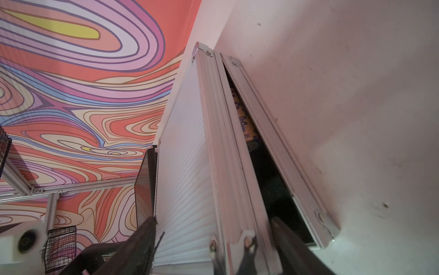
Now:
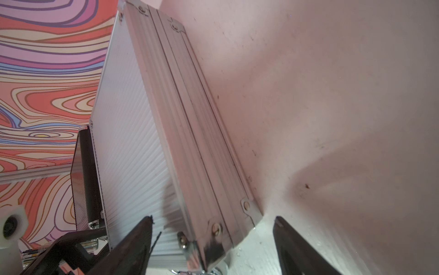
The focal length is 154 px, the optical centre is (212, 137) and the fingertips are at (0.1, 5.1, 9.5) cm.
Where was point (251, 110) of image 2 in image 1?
[313, 130]
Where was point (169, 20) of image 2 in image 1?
[229, 58]
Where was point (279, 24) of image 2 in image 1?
[339, 55]
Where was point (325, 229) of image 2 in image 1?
[414, 252]
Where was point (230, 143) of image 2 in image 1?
[296, 159]
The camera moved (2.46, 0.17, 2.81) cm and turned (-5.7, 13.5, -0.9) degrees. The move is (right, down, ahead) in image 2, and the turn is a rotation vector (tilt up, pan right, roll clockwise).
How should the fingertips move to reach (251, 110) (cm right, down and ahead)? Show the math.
In image 1: (313, 130)
Lens distortion: small
Corrected for the turn = (313, 130) rotated by (5.7, -13.5, 0.9) degrees = (268, 117)
Disparity in x = 268 - 251 = 17 px
Pixels from centre = 268 - 212 = 56 px
Depth = (focal length * move right - pixels from centre * move ahead) / disparity = (154 * 2.46 - 56 * 2.81) / 17 = (378.84 - 157.36) / 17 = 221.48 / 17 = 13.0 cm
Right of the camera = (x - centre x) * depth / focal length = (251 - 212) * 13.0 / 154 = 3.3 cm
Down from the camera = (y - centre y) * depth / focal length = (110 - 137) * 13.0 / 154 = -2.3 cm
Offset = (right, down, depth) - fingertips = (3.3, -2.3, 13.0) - (0.1, 5.1, 9.5) = (3.2, -7.4, 3.5) cm
Between the fingers? no
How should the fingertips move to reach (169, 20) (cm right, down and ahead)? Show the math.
In image 1: (229, 58)
Lens distortion: small
Corrected for the turn = (229, 58) rotated by (5.7, -13.5, 0.9) degrees = (194, 37)
Disparity in x = 194 - 169 = 25 px
Pixels from centre = 194 - 212 = -18 px
Depth = (focal length * move right - pixels from centre * move ahead) / disparity = (154 * 2.46 - (-18) * 2.81) / 25 = (378.84 - (-50.58)) / 25 = 429.42 / 25 = 17.2 cm
Right of the camera: about -4.8 cm
Down from the camera: about -12.2 cm
Offset = (right, down, depth) - fingertips = (-4.8, -12.2, 17.2) - (0.1, 5.1, 9.5) = (-4.9, -17.3, 7.7) cm
Between the fingers? no
